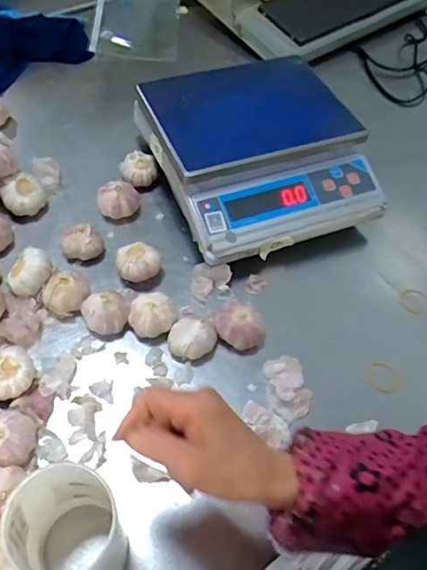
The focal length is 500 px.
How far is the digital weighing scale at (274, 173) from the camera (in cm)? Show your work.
Endpoints: (176, 200), (367, 131)
True size ≈ 30.5 cm
Size in the image = √((367 - 176)² + (200 - 131)²) = 203 px
Distance = focal length × true size / size in the image = 500 × 30.5 / 203 = 75.1 cm
